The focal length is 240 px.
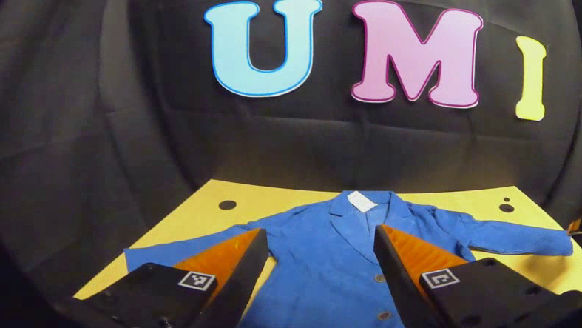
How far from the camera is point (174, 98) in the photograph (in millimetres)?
653

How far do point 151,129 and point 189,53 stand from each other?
350mm

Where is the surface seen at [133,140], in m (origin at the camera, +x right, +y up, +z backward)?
(-0.573, 0.071, -0.715)

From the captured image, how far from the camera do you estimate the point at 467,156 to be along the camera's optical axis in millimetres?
559

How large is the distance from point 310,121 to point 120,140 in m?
0.67

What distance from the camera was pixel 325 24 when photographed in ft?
1.54

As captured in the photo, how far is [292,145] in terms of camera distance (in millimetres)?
655

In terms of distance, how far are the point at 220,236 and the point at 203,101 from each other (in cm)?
42.4

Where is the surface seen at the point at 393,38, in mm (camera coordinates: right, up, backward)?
(233, 324, -432)

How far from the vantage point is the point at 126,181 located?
74.3 centimetres

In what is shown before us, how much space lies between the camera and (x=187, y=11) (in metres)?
0.50

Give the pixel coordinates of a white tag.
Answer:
(361, 201)

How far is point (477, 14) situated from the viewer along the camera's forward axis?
33.7cm

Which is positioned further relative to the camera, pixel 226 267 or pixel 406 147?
pixel 406 147

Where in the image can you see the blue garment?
[325, 302]

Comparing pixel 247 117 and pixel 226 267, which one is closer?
pixel 226 267

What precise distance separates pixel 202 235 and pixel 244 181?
275 mm

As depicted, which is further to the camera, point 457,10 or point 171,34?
point 171,34

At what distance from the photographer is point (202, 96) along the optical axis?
632 mm
